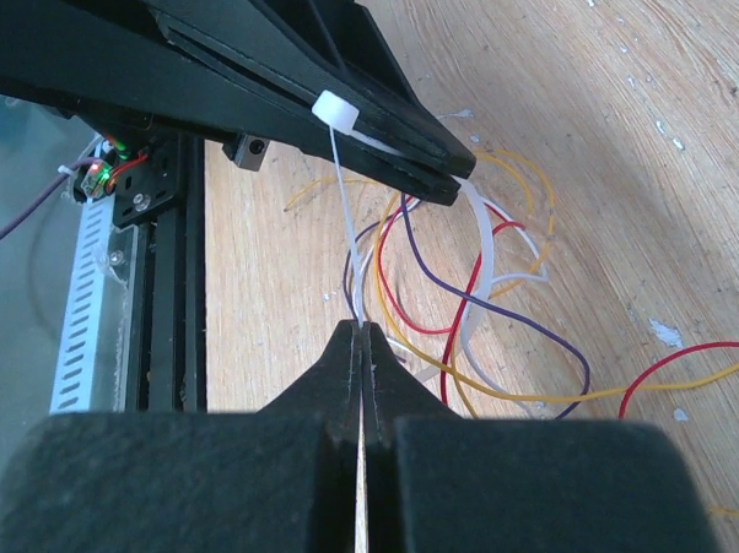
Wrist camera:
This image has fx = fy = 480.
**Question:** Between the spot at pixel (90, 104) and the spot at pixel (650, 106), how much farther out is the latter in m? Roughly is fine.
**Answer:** Around 0.13 meters.

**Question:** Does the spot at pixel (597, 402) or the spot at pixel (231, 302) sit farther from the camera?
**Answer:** The spot at pixel (231, 302).

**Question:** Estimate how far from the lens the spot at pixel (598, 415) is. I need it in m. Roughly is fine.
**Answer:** Around 0.21 meters.

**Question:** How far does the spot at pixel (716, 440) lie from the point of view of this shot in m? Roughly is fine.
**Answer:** Around 0.19 meters.

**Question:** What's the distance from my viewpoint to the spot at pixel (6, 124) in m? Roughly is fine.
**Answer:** Around 0.62 meters.

